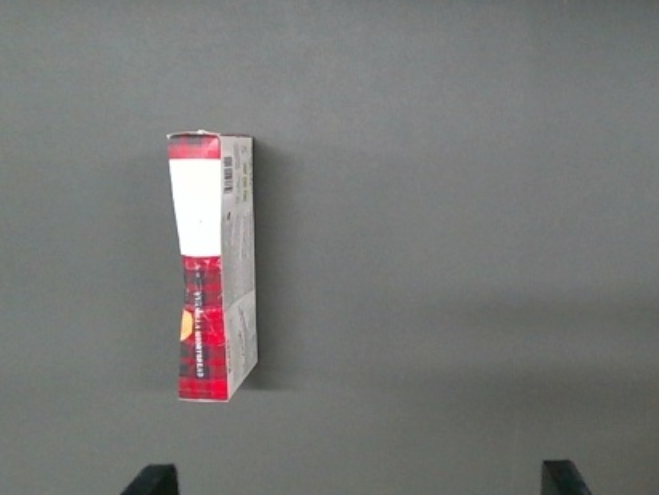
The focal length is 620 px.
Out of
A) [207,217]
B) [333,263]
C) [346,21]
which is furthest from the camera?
[333,263]

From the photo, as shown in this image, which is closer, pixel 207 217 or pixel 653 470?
pixel 207 217

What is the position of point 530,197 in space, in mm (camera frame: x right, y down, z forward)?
(174, -43, 522)

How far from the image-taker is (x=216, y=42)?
1.741 ft

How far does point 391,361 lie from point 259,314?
0.126m

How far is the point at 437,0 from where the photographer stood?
0.505 m

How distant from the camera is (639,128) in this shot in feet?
1.643

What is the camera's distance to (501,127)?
0.515 m

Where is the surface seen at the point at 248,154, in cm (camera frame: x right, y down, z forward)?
(-6.5, -7.6, 52.5)

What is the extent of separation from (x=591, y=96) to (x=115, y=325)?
46.1 cm

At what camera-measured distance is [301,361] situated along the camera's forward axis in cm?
56.9

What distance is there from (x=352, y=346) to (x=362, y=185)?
0.477ft

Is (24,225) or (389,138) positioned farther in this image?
(24,225)

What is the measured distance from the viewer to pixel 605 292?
0.526 metres

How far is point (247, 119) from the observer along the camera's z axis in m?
0.538

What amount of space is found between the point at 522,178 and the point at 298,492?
1.176 ft

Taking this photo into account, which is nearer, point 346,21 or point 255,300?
point 346,21

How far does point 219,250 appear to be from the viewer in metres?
0.464

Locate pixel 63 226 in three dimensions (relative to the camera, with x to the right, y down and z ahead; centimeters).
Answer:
(-23.0, -1.7, 57.1)

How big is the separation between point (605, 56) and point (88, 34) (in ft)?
1.401

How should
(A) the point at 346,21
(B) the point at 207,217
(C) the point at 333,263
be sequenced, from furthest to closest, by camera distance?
(C) the point at 333,263
(A) the point at 346,21
(B) the point at 207,217

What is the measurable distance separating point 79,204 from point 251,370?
0.683ft

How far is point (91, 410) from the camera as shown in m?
0.597
